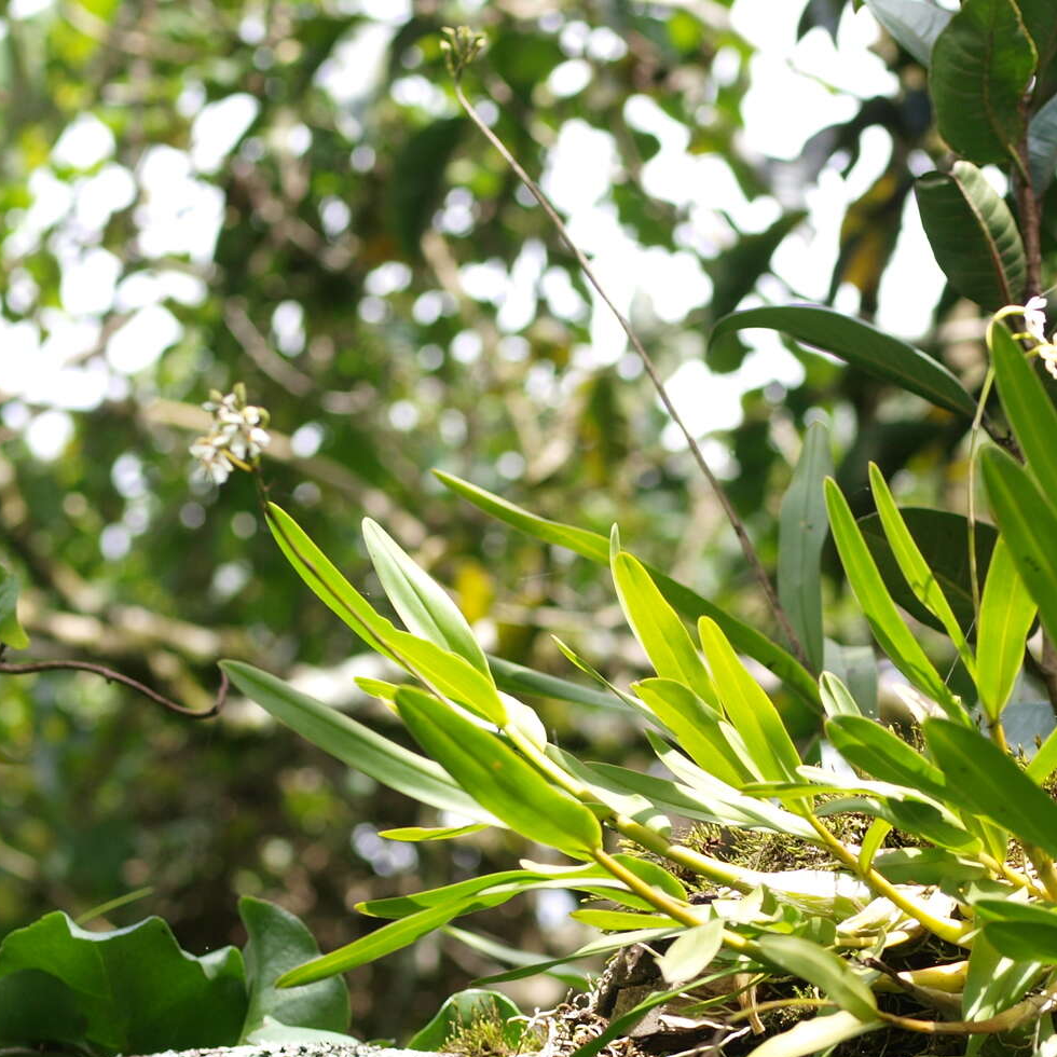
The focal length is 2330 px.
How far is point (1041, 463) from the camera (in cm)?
44.0
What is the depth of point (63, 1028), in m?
0.62
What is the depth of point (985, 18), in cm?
62.0
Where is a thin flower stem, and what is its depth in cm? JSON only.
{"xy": [635, 343], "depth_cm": 64.8}
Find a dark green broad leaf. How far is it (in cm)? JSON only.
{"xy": [104, 992], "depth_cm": 62.5}
